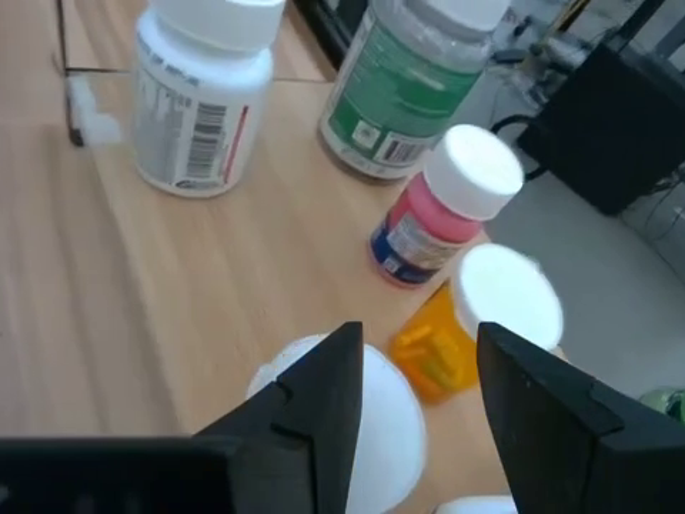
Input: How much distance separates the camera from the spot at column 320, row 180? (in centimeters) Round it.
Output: 25 centimetres.
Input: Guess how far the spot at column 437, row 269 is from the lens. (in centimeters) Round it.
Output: 22 centimetres.
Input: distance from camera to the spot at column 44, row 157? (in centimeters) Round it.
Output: 25 centimetres.
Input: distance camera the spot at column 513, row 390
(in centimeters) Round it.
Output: 8 centimetres.
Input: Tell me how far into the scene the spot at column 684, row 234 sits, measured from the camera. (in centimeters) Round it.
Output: 225 centimetres.
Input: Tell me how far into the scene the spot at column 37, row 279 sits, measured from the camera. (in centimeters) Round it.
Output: 21 centimetres.
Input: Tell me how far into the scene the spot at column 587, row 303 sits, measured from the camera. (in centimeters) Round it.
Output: 166 centimetres.
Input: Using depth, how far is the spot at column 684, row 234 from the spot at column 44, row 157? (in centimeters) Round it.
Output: 280 centimetres.
